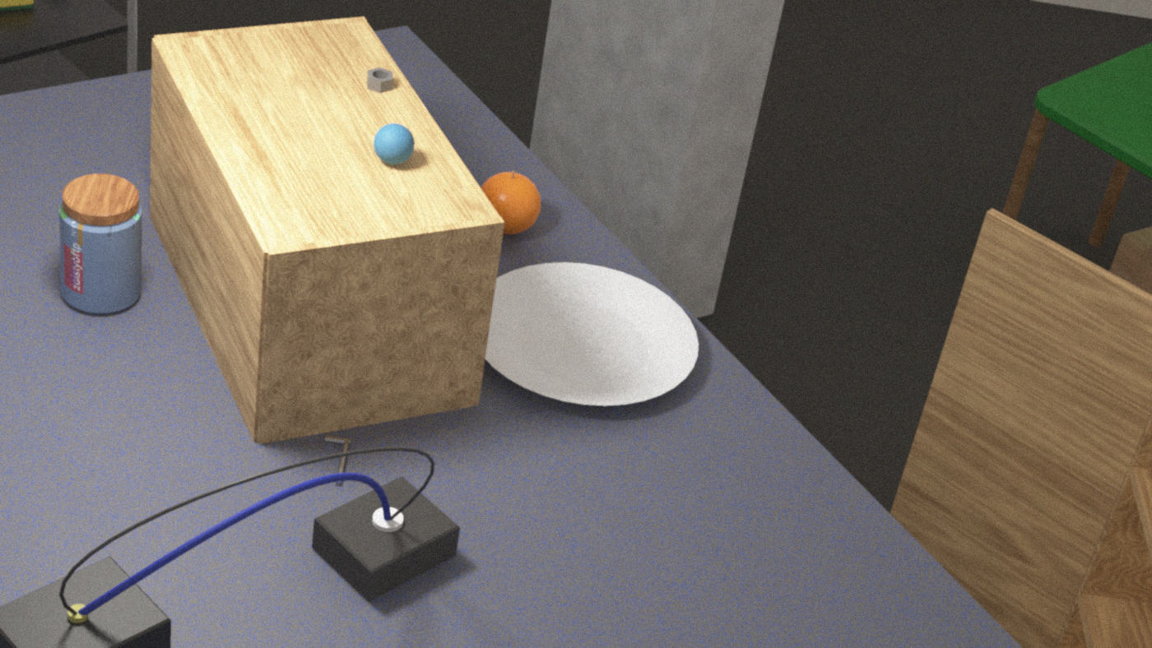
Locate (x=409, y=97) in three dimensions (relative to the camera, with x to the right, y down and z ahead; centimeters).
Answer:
(-17.1, -23.2, 202.6)

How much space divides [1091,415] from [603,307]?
0.86m

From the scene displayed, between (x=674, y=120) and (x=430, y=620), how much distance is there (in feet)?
5.68

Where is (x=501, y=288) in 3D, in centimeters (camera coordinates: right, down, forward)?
(-8.1, -3.9, 214.2)

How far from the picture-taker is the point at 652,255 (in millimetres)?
3510

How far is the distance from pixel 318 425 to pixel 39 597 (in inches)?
16.46

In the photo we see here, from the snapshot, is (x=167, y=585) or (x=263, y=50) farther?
(x=263, y=50)

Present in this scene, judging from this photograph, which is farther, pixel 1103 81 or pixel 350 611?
pixel 1103 81

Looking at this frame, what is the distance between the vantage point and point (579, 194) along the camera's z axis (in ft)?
12.05

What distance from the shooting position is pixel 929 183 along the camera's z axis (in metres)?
4.13

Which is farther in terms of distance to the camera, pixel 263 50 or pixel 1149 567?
pixel 1149 567

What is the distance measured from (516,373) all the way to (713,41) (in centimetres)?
133.1

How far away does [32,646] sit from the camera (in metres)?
1.53

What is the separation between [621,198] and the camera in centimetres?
355.3

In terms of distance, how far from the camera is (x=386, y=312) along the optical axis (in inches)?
73.91

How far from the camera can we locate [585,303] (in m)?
2.16

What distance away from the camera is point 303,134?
194.3cm
